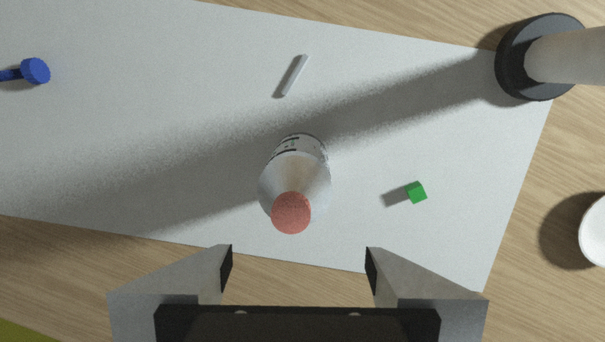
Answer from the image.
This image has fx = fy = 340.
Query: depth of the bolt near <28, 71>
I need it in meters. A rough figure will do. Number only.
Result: 0.37
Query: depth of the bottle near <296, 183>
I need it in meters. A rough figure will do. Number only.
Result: 0.27
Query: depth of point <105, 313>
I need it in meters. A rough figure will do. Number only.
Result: 0.49
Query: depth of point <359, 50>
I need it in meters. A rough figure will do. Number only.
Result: 0.38
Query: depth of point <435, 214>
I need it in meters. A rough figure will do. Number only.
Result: 0.43
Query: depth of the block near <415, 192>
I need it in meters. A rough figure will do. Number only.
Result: 0.40
